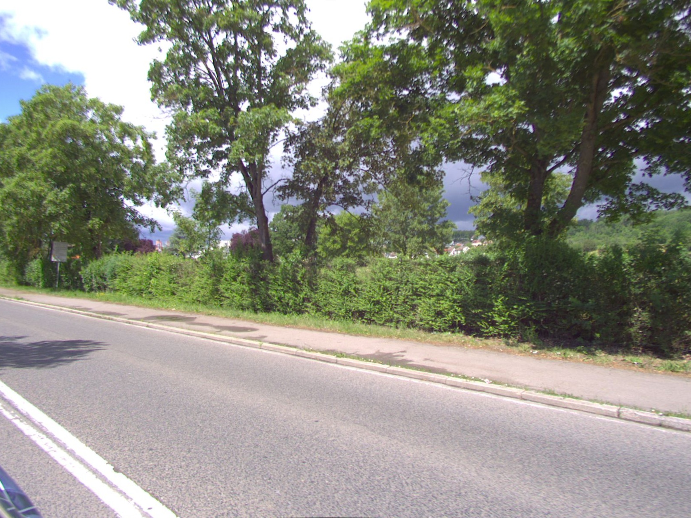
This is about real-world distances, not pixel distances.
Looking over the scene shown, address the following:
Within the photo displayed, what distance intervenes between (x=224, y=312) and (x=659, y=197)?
1307 cm

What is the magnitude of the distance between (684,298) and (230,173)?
13871mm

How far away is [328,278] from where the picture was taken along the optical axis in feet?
41.8

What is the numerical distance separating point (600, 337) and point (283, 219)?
1137 centimetres

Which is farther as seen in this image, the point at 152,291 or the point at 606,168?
the point at 152,291

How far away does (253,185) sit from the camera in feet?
50.4

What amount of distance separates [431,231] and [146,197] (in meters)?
37.0

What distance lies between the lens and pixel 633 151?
939 cm

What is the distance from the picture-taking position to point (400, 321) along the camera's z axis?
11.0m

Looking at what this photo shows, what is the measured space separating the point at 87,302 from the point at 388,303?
1457 centimetres

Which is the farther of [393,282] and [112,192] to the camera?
[112,192]

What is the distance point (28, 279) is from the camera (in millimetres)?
31915

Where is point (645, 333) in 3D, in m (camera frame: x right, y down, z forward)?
(5.26, 1.27, 7.73)

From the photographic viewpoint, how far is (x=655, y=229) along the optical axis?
25.6 feet

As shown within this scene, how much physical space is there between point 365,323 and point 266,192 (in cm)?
679

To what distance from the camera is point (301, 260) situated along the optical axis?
522 inches

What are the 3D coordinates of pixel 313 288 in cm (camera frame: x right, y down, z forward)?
(-98, 86, 1309)

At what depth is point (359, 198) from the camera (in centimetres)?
1549

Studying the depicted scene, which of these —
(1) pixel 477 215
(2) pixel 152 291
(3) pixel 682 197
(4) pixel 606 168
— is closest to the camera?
(4) pixel 606 168

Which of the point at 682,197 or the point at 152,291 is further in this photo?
the point at 152,291

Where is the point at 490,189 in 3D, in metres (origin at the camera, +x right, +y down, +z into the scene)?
(12.80, -5.97, 38.39)

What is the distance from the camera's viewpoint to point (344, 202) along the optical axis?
15.5 meters

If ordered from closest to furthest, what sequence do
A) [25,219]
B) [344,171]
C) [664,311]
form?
[664,311] → [344,171] → [25,219]
